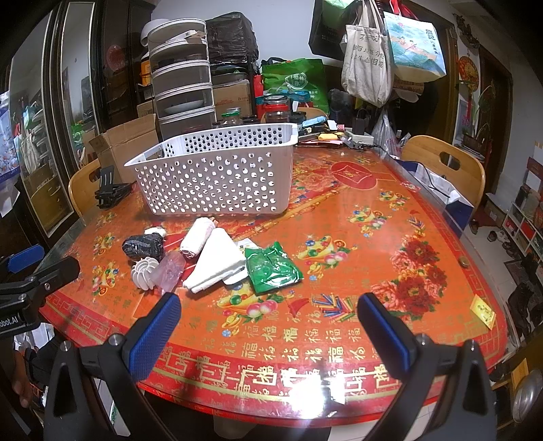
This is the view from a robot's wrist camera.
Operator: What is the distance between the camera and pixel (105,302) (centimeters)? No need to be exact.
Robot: 22 centimeters
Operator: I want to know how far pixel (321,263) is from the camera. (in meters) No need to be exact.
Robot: 0.26 meters
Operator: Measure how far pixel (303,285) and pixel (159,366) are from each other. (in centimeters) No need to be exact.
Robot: 18 centimeters
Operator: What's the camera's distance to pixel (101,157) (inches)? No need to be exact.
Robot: 19 inches
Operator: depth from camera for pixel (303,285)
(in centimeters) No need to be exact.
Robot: 23 centimeters
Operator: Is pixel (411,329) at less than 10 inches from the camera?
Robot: yes
